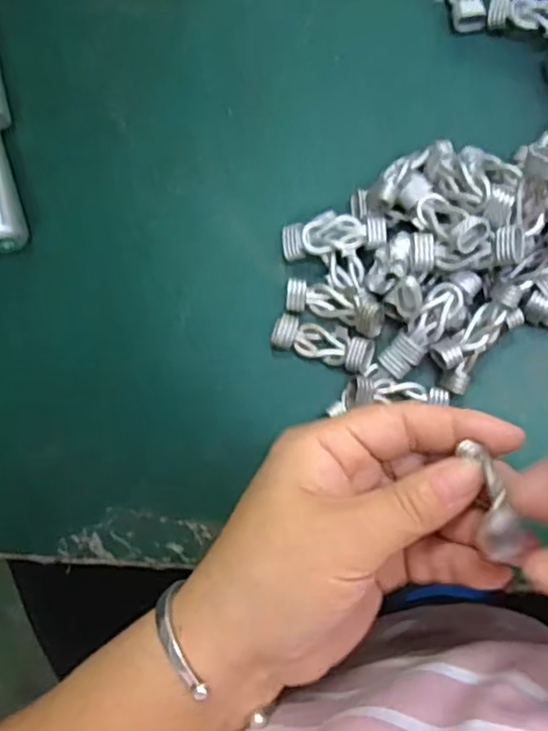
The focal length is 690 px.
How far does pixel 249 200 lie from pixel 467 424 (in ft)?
0.503

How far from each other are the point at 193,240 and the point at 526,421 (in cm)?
17.4

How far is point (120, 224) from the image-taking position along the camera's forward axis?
336mm

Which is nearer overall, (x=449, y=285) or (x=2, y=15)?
(x=449, y=285)

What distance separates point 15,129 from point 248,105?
11.2 cm

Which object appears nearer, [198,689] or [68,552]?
[198,689]

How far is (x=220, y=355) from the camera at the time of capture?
1.065 feet

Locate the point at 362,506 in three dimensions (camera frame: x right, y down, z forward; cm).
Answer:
(2.9, 4.6, 22.3)

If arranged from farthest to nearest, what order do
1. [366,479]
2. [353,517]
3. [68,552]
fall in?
[68,552] > [366,479] > [353,517]

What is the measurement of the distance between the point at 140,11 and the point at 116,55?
2.4 centimetres

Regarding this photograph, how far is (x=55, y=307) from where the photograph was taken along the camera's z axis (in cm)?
33.7

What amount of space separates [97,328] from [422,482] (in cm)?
17.9

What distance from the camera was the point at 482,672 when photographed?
0.264 metres

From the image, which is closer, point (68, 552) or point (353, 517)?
point (353, 517)

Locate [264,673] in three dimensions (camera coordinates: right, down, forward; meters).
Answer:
(-0.003, 0.105, 0.232)

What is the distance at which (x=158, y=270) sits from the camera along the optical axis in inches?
13.13

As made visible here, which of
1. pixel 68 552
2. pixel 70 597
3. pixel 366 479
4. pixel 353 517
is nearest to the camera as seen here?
pixel 353 517

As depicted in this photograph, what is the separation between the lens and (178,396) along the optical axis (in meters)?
0.327

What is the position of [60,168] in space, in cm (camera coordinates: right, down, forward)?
(-10.1, -9.3, 33.8)

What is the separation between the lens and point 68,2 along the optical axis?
34.7cm

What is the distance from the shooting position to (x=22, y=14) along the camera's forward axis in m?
0.348

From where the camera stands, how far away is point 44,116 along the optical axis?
342 mm

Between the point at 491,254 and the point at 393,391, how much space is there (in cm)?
7.1
